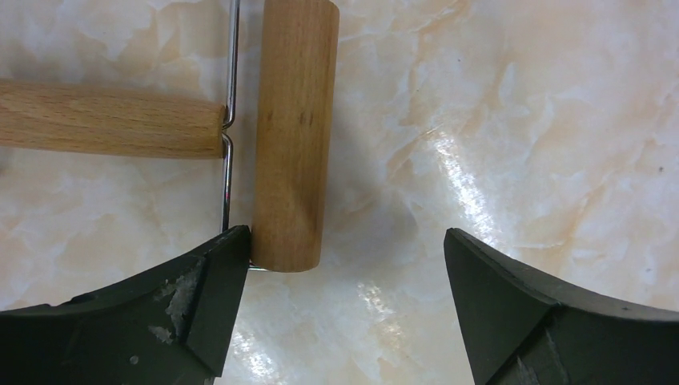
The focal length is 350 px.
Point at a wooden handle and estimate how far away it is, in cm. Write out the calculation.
Location: (300, 20)
Opposite edges: (257, 133), (329, 137)
Size in pixels = √((329 − 257)² + (137 − 133)²) = 72 px
Physical size ≈ 2.9 cm
Depth = focal length × physical size / size in pixels = 350 × 2.9 / 72 = 14.1 cm
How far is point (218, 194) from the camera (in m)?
0.158
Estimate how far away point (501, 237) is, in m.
0.176
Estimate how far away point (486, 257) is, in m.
0.107
